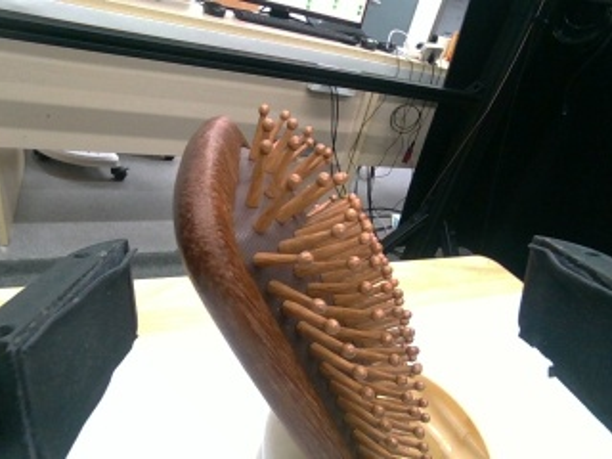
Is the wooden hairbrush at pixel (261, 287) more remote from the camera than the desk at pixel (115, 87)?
No
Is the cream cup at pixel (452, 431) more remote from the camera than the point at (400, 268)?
No
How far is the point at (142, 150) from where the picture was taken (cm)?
About 126.3 centimeters
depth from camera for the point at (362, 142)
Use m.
About 1.566 meters
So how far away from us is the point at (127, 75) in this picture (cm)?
About 111.8 centimeters
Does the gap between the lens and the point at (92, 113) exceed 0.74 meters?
Yes
